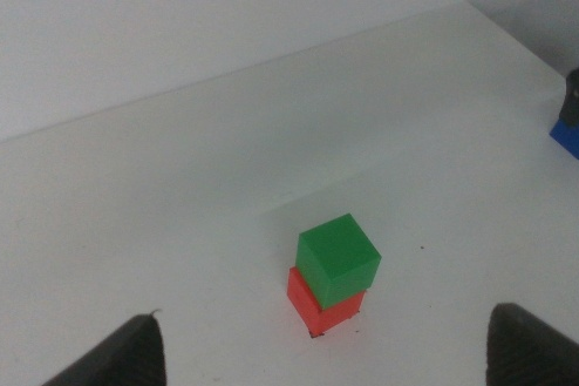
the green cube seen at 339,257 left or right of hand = right
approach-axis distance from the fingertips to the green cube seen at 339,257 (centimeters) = 28.2
